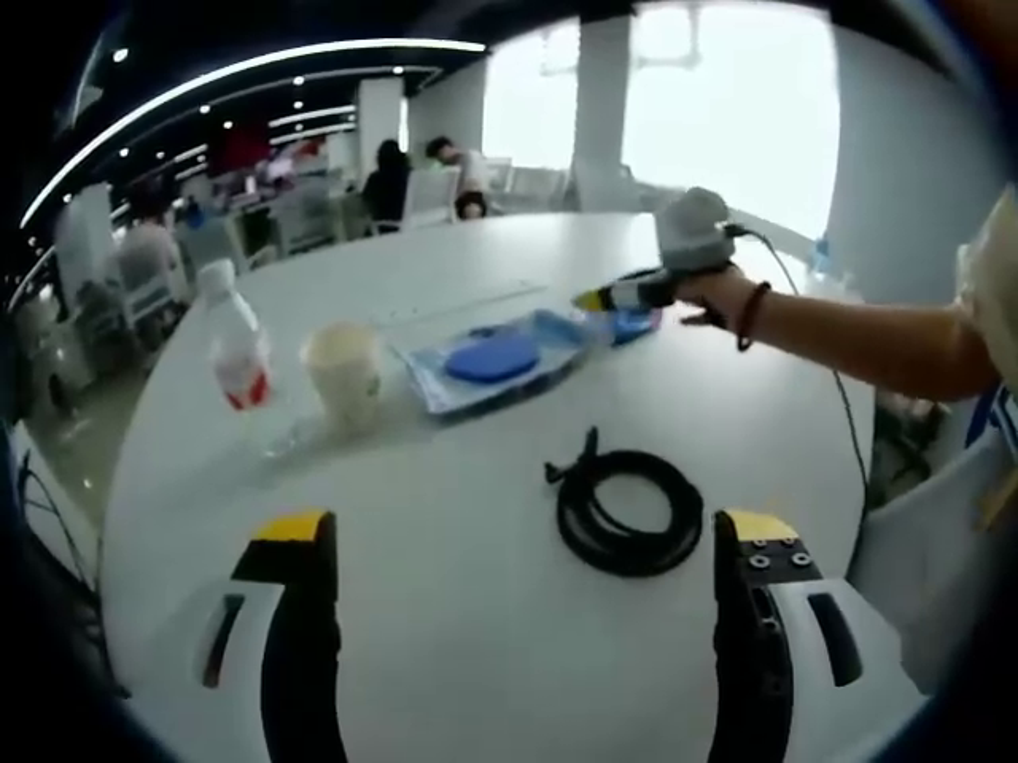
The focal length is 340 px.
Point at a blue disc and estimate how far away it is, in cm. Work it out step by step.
Position in the image: (503, 356)
Endpoints: (448, 374), (536, 345)
Apparent span = sqrt((536 - 448)**2 + (374 - 345)**2) = 93 px
Actual span ~ 10.4 cm
Distance from the camera = focal length * actual span / apparent span = 340 * 10.4 / 93 = 38.0 cm
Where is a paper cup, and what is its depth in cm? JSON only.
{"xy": [347, 385], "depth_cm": 24.0}
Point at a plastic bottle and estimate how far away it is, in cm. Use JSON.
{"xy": [239, 340], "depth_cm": 18.1}
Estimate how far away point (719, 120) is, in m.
1.487
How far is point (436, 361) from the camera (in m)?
0.364
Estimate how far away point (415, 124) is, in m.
4.513
